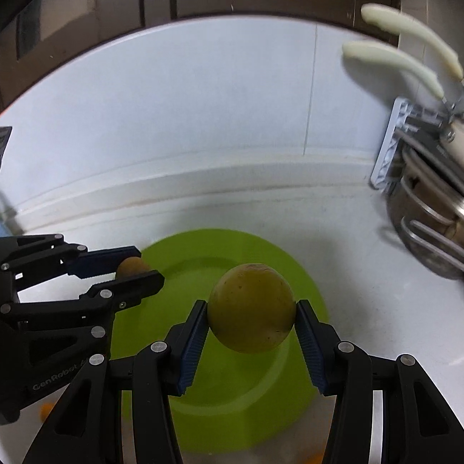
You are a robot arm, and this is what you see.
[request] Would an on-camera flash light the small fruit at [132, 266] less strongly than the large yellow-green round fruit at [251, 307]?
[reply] yes
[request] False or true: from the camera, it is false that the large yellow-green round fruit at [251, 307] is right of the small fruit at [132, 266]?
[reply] false
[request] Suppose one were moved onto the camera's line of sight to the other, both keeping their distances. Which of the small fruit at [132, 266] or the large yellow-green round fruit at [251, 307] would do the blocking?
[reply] the large yellow-green round fruit
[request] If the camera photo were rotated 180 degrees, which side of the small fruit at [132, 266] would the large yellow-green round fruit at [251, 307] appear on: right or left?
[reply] left
